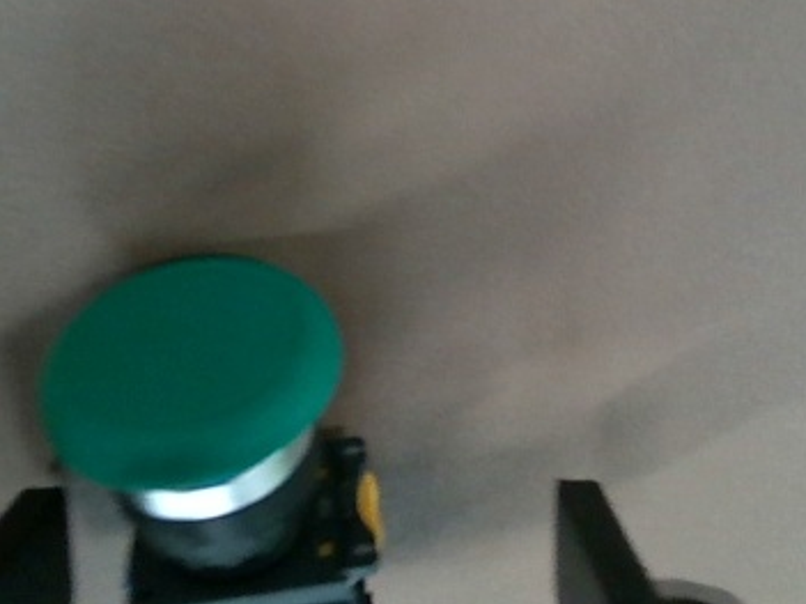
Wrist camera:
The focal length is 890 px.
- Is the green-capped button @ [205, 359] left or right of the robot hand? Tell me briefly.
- That's left.
